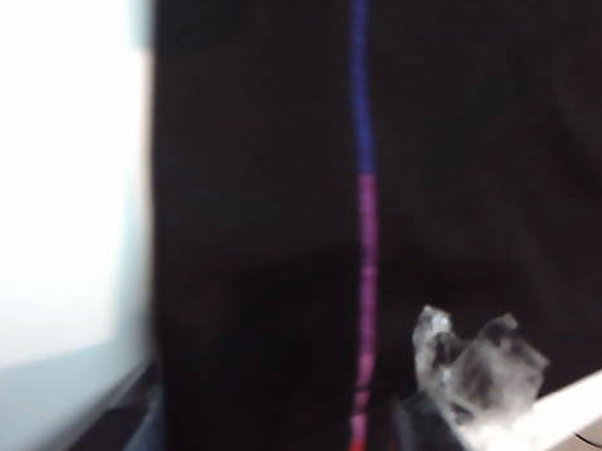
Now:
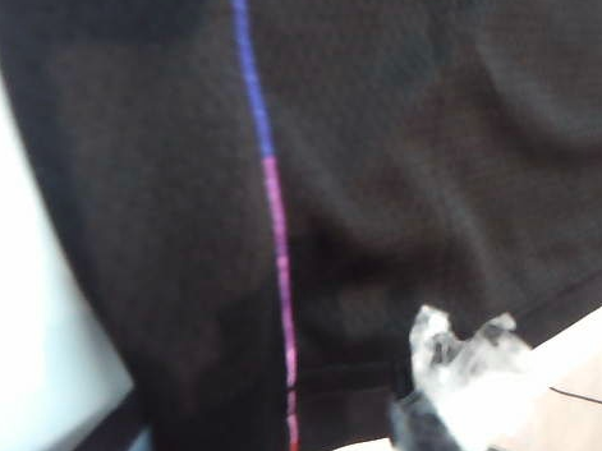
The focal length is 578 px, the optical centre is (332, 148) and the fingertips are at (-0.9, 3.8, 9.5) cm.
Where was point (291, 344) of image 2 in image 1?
[368, 350]
